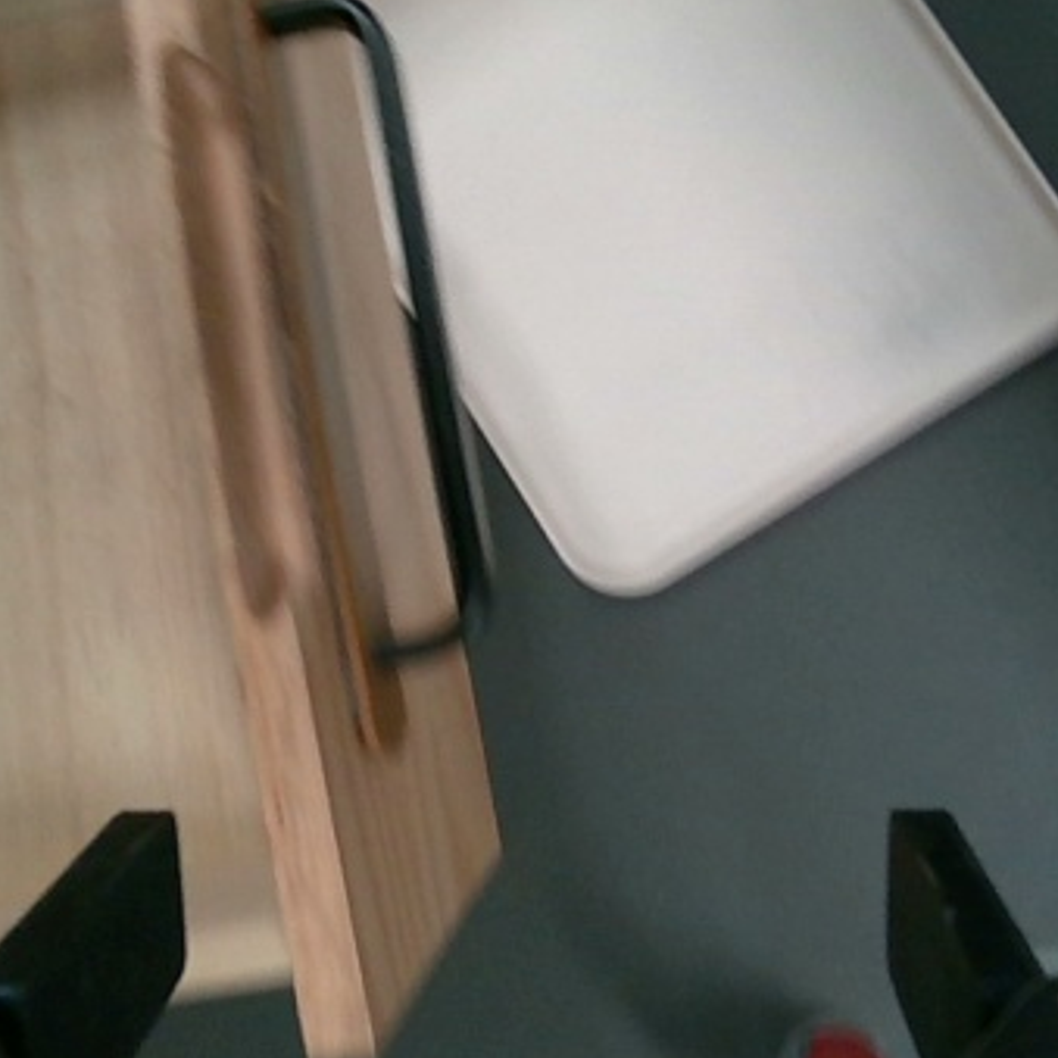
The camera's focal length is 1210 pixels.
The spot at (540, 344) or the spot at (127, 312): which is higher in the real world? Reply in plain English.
It's the spot at (127, 312).

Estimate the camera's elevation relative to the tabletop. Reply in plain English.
The camera is at 546 mm.

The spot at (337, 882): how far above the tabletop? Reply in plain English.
Its height is 320 mm.

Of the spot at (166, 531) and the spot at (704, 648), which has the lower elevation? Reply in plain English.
The spot at (704, 648) is lower.

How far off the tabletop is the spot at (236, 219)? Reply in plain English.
It's 306 mm up.

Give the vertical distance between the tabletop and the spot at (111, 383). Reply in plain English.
It's 220 mm up.

